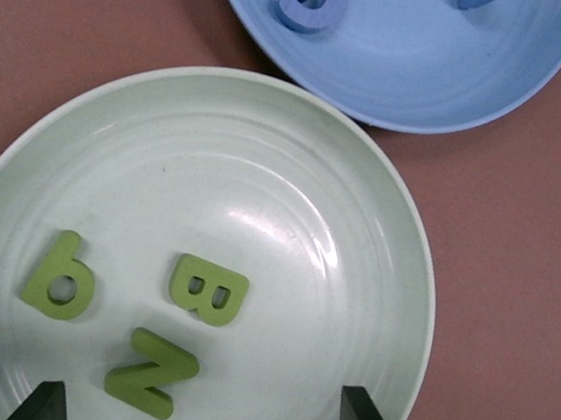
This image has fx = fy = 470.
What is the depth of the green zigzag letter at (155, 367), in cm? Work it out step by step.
Real size ~ 3.0 cm
Edges: (132, 406), (171, 343)
Size in pixels = sqrt((171 - 132)**2 + (406 - 343)**2) = 74 px
Distance from the camera = focal length * real size / size in pixels = 470 * 3.0 / 74 = 19.1 cm
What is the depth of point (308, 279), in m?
0.214
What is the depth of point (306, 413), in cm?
21.8
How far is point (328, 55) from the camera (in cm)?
20.7
